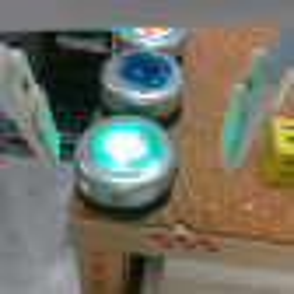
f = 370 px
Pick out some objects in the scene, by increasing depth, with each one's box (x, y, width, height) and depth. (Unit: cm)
- round silver push light: [74, 116, 101, 101]; 22.7 cm
- yellow block: [259, 119, 35, 63]; 24.9 cm
- round silver push light: [102, 49, 80, 70]; 27.6 cm
- round silver push light: [116, 28, 70, 32]; 31.9 cm

